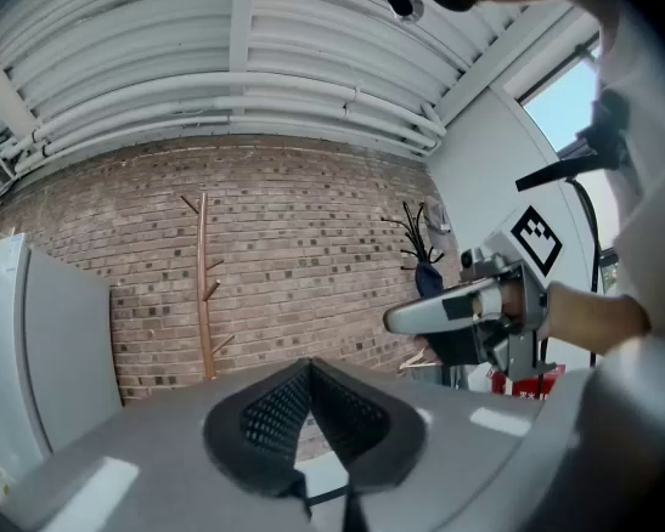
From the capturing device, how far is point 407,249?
53.56 inches

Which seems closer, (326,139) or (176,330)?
(176,330)

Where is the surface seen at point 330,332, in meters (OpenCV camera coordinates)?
(-0.009, 0.362, 0.963)

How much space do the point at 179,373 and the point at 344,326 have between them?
2.955ft

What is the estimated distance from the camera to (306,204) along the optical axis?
3.667ft

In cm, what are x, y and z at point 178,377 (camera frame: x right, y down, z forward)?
(-72.5, 53.7, 60.5)

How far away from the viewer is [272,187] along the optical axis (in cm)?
105.7

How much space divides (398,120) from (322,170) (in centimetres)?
91.6

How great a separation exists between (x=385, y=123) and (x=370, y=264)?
1.168 metres

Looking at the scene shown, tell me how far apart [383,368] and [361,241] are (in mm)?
824

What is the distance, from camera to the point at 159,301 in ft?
2.153

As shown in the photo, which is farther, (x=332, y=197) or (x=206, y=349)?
(x=332, y=197)

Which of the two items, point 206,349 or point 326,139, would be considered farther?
point 326,139

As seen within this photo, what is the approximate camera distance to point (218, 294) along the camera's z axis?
2.582 ft

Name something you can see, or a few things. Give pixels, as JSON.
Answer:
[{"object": "rack", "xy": [207, 290]}]

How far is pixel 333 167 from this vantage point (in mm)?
1303

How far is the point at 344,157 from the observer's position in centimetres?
138.5

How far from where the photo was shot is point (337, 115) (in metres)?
1.116
